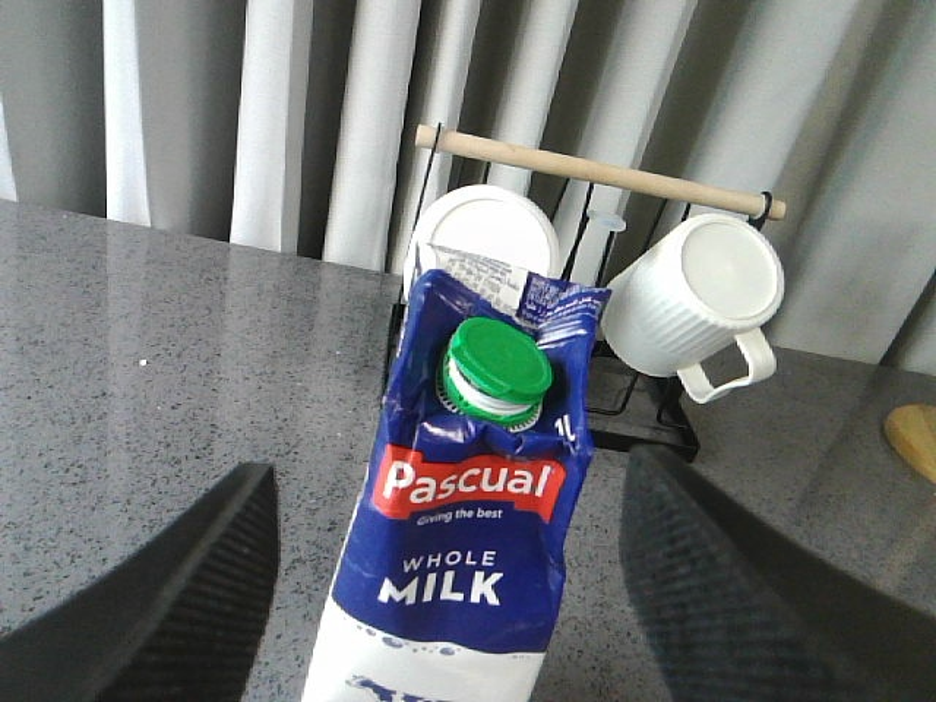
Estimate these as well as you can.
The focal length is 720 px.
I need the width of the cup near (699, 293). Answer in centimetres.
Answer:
11.3 cm
